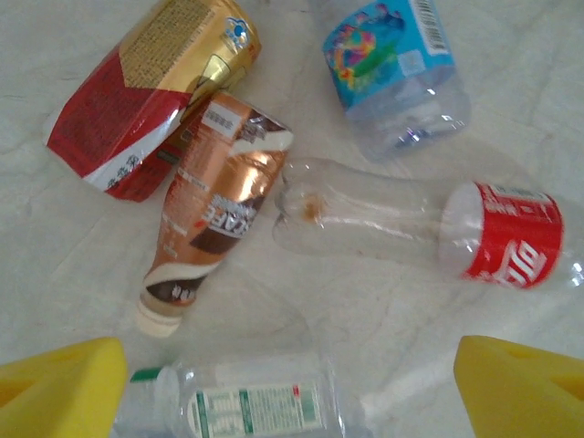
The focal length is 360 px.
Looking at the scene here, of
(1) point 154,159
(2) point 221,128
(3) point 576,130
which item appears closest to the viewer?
(2) point 221,128

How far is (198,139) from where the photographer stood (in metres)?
0.211

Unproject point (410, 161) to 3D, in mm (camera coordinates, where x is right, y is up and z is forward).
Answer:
(90, 43, 262)

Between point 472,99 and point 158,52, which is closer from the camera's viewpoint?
point 158,52

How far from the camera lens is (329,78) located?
0.265 m

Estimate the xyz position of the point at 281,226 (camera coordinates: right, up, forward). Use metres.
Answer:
(-0.004, -0.004, 0.245)

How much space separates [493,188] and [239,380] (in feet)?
0.616

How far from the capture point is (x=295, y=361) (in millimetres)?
214

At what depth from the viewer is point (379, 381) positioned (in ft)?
0.856

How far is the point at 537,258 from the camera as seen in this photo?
0.199 meters

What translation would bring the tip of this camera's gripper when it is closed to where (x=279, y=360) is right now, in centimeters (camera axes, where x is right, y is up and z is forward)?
(-0.5, -4.9, 12.1)

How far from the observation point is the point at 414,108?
0.202 m

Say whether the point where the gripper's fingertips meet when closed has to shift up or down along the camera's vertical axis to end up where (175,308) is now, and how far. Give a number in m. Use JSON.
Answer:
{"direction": "down", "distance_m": 0.023}

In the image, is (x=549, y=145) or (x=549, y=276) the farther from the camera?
(x=549, y=145)

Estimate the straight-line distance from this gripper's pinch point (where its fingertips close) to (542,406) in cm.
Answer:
5.4

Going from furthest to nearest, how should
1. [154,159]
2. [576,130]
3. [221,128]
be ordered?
[576,130]
[154,159]
[221,128]

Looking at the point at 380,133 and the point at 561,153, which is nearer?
the point at 380,133

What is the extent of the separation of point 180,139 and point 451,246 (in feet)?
0.597

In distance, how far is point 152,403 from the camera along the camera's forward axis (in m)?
0.220

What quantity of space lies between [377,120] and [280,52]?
10.6 centimetres

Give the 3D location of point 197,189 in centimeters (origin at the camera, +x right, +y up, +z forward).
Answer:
(-5.2, 1.8, 21.0)

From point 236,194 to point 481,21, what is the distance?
0.223 m

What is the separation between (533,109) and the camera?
25.9 cm

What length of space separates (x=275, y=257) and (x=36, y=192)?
0.191 m

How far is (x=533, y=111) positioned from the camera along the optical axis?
25.9 centimetres

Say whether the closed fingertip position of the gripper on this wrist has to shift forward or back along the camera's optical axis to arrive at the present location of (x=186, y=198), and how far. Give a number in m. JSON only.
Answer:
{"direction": "forward", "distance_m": 0.119}

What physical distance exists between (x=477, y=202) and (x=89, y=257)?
27.0cm
